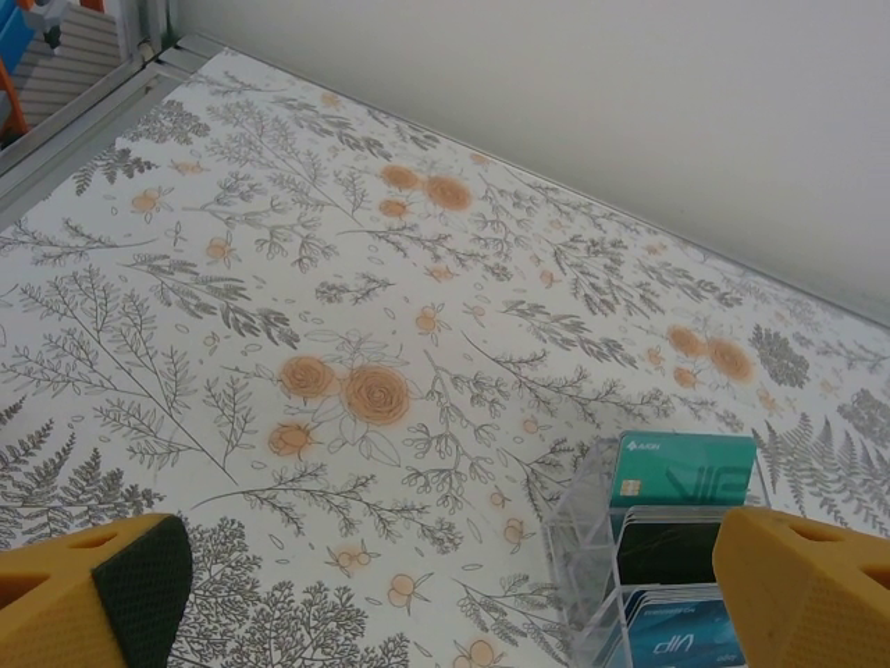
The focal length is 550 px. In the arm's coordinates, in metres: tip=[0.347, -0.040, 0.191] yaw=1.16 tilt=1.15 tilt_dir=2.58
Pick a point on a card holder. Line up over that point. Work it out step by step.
Card holder: at (579, 532)
Where the gripper would land: below the picture
Gap right in the picture ≈ 0.122 m
Gap up in the picture ≈ 0.065 m
Picture right, in the arm's axes = (cos(yaw), sin(yaw)) = (cos(1.16), sin(1.16)) = (0.399, 0.917)
Picture up, in the arm's axes = (-sin(yaw), cos(yaw)) = (-0.917, 0.399)
Move = gap right × picture right + gap up × picture up = 0.122 × (0.399, 0.917) + 0.065 × (-0.917, 0.399) = (-0.011, 0.138) m
Goal = tip + move = (0.347, -0.040) + (-0.011, 0.138) = (0.336, 0.098) m
Length of the move = √((-0.011)² + 0.138²) = 0.138 m
Lined up already (within 0.02 m)? 0.138 ≥ 0.02, so no
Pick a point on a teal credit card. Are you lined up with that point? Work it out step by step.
Teal credit card: at (665, 466)
Where the gripper would land: below the picture
Gap right in the picture ≈ 0.156 m
Gap up in the picture ≈ 0.090 m
Picture right, in the arm's axes = (cos(yaw), sin(yaw)) = (cos(1.16), sin(1.16)) = (0.399, 0.917)
Picture up, in the arm's axes = (-sin(yaw), cos(yaw)) = (-0.917, 0.399)
Move = gap right × picture right + gap up × picture up = 0.156 × (0.399, 0.917) + 0.090 × (-0.917, 0.399) = (-0.020, 0.179) m
Goal = tip + move = (0.347, -0.040) + (-0.020, 0.179) = (0.327, 0.139) m
Length of the move = √((-0.020)² + 0.179²) = 0.180 m
Lined up (within 0.02 m)? 0.180 ≥ 0.02, so no
